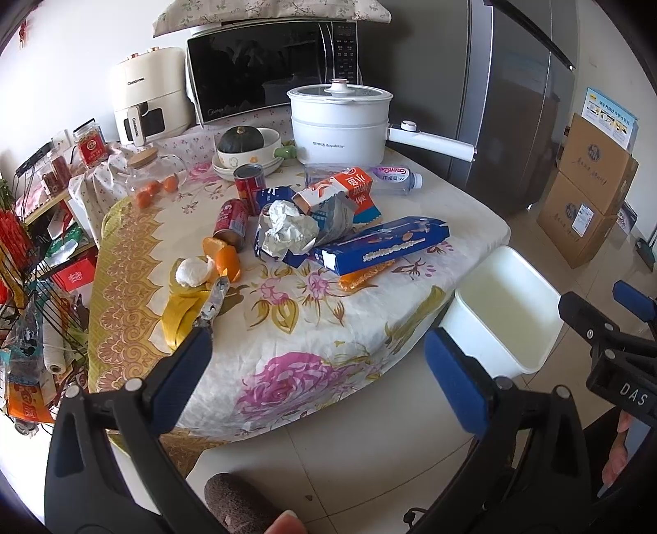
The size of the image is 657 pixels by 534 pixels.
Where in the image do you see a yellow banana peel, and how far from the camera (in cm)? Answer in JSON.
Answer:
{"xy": [179, 314], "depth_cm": 25.4}

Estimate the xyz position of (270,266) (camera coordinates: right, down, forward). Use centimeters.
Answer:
(-6.7, 1.2, 36.1)

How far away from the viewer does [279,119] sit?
63.5 cm

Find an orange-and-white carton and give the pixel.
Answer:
(341, 189)

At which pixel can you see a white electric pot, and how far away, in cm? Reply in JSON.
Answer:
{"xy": [339, 119], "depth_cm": 43.2}

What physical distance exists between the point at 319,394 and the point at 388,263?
0.675 feet

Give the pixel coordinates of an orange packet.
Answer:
(364, 275)

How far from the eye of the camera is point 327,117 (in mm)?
434

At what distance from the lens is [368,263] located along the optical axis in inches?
11.22

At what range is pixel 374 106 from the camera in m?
0.423

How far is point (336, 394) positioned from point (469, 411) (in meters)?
0.338

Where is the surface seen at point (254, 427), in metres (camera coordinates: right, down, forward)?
(-0.093, 0.250, 0.305)

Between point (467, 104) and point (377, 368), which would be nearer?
point (377, 368)

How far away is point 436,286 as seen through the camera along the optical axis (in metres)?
0.317

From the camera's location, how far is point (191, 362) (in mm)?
87

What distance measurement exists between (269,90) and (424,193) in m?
0.467

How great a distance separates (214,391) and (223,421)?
0.174 feet

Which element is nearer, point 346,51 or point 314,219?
point 314,219

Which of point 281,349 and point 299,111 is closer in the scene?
point 281,349

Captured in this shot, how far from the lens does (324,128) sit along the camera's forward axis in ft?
1.486

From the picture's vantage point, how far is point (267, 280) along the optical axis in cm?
34.3

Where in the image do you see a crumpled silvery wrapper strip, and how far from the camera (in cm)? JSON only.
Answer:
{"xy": [214, 298], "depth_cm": 28.0}

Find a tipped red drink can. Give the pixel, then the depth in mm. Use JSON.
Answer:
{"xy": [232, 220], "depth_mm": 363}
